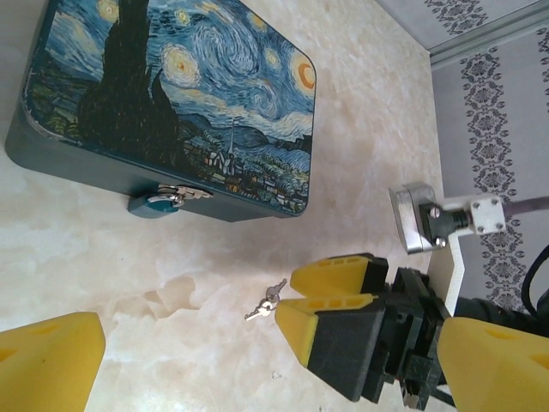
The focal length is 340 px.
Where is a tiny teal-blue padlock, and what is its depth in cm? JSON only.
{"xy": [159, 202], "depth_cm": 21.1}
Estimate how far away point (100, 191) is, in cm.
21.6
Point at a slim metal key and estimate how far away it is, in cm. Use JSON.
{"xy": [266, 302], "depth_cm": 30.4}
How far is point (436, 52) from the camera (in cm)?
74.5
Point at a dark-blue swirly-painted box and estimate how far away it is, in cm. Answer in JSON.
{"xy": [171, 94], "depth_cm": 17.4}
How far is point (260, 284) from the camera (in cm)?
30.2
